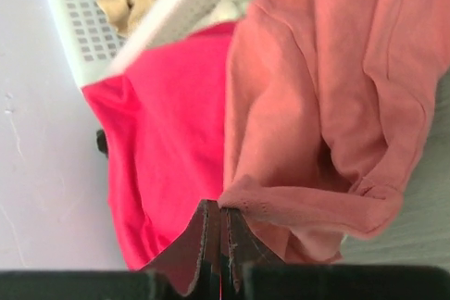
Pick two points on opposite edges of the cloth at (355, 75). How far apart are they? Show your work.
Real span ≈ 11.0 cm
Edge pixels: (243, 19), (432, 114)
Span in pixels = √((432 − 243)² + (114 − 19)²) = 212 px
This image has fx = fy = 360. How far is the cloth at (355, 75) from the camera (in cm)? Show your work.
Depth = focal length × real span ÷ span in pixels = 360 × 11.0 ÷ 212 = 18.7 cm
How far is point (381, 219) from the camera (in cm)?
16.0
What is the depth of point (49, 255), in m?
0.33
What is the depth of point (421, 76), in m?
0.18
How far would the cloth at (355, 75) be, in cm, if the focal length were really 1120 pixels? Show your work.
Depth = focal length × real span ÷ span in pixels = 1120 × 11.0 ÷ 212 = 58.1 cm
